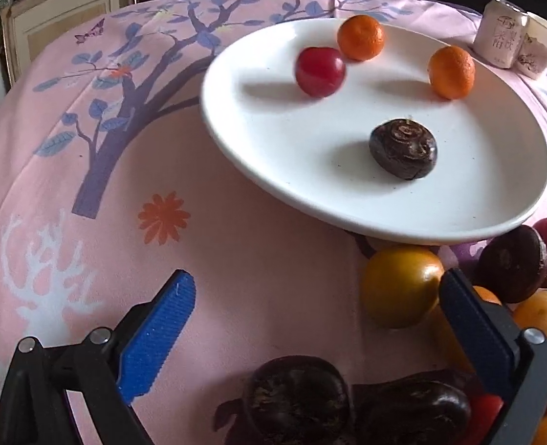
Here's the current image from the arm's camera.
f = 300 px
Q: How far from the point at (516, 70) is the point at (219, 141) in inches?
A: 16.3
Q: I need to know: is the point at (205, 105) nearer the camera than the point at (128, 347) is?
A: no
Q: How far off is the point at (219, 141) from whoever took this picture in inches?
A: 5.6
